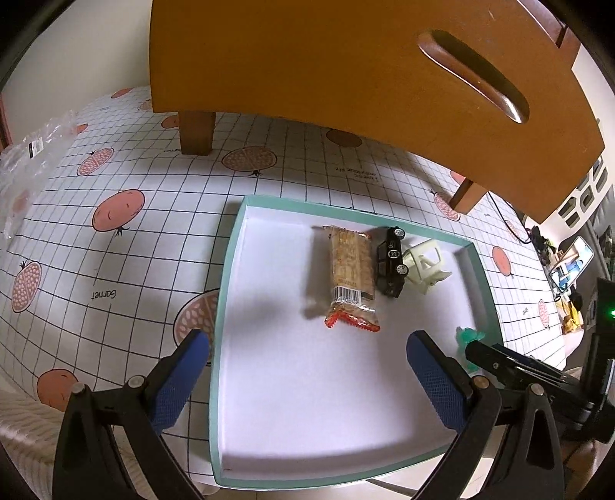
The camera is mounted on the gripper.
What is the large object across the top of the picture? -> It is a brown wooden piece with short legs and an oval handle slot.
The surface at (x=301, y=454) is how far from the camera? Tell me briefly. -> Approximately 0.132 meters.
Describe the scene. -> A shallow tray sits on a checked cloth printed with fruit, holding a wrapped snack bar and small toys, one of them a black car. A brown wooden piece on short legs stands behind it. The gripper's dark fingers reach in from the bottom, and some clutter is visible at the right.
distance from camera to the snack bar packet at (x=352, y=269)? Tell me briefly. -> Roughly 0.193 meters from the viewpoint.
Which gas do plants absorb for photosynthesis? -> Carbon dioxide
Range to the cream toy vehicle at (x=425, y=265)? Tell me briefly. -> Close to 0.218 meters.
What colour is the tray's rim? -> The tray's rim is a pale, muted green.
